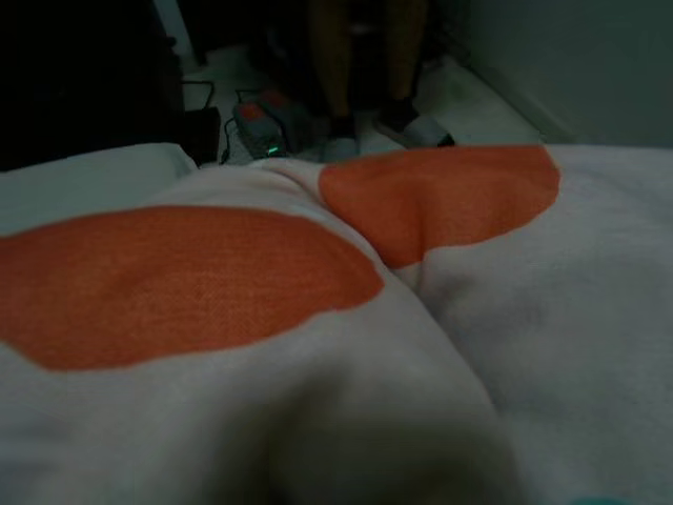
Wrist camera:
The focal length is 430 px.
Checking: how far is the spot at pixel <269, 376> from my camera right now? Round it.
Around 0.06 m.
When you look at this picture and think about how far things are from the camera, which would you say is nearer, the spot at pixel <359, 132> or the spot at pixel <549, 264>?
Closer: the spot at pixel <549, 264>
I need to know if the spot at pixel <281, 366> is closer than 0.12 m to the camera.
Yep.
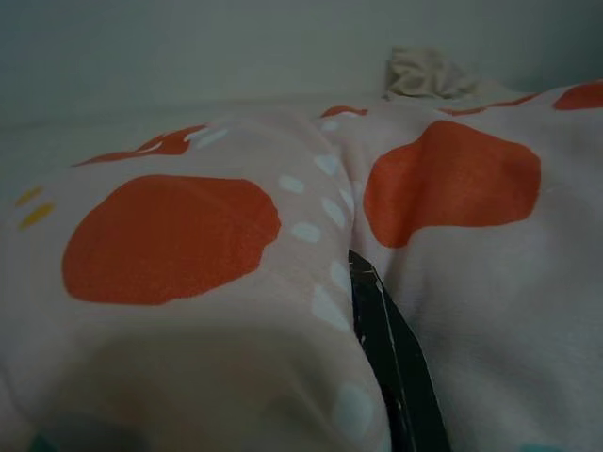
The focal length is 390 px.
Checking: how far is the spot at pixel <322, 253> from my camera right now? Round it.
Around 0.07 m.
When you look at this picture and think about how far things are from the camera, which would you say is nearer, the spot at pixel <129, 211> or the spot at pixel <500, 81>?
Closer: the spot at pixel <129, 211>
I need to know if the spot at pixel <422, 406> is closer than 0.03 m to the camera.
Nope.
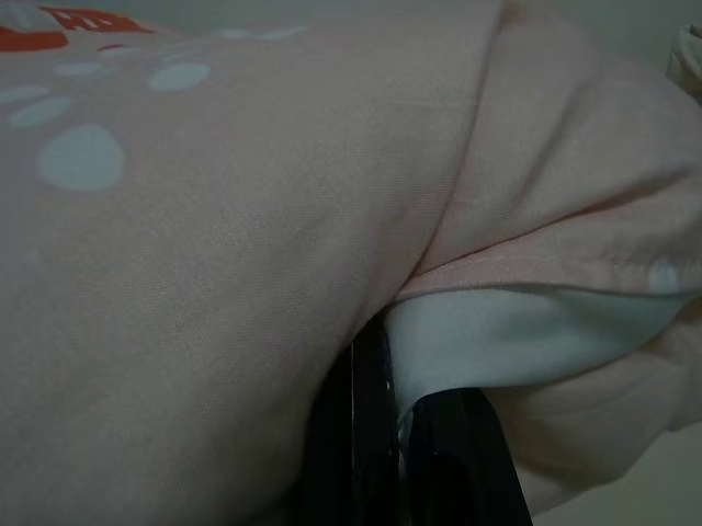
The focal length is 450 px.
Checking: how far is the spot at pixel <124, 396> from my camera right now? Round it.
Around 0.06 m.
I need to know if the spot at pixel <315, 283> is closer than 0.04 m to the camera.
Nope.
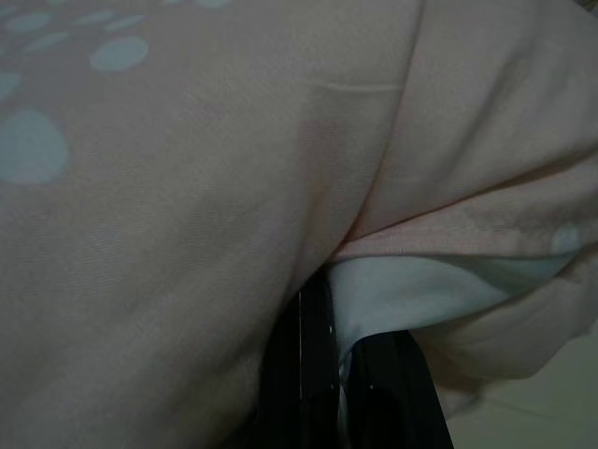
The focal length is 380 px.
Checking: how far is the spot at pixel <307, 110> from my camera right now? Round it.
Around 0.07 m.
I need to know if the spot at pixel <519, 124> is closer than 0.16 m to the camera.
Yep.
